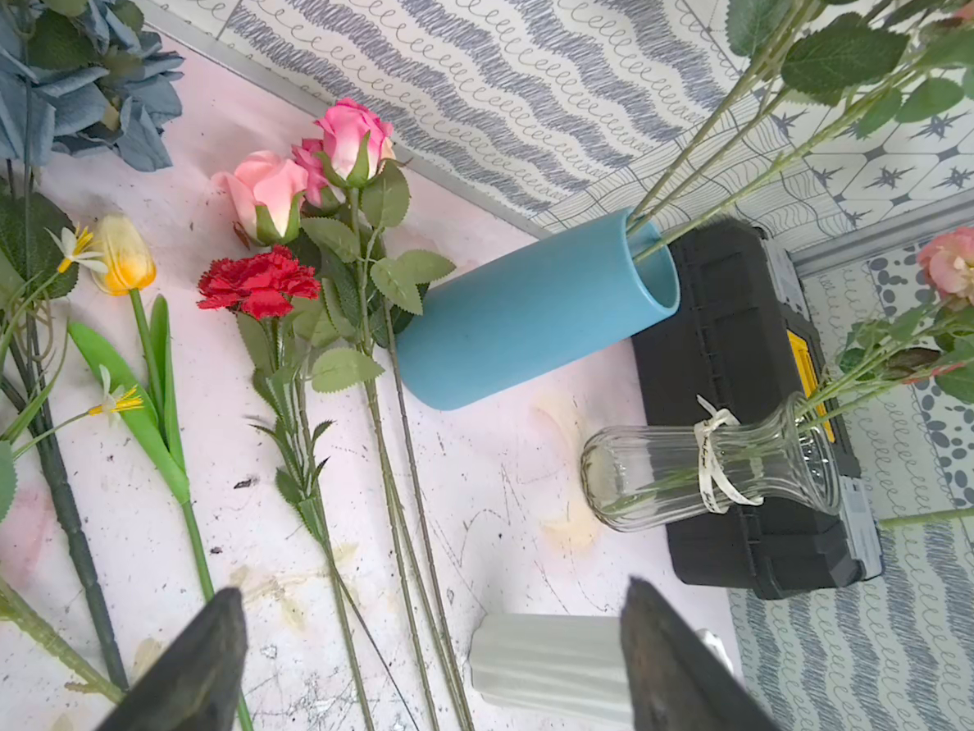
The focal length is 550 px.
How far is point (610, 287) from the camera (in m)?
0.338
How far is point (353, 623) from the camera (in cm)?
37.3
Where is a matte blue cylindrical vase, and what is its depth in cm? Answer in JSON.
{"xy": [552, 302], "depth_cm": 36.1}
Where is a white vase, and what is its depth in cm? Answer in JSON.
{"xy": [547, 664], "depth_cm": 37.6}
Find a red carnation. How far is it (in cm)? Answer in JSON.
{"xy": [252, 285], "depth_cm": 33.2}
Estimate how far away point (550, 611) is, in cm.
50.5
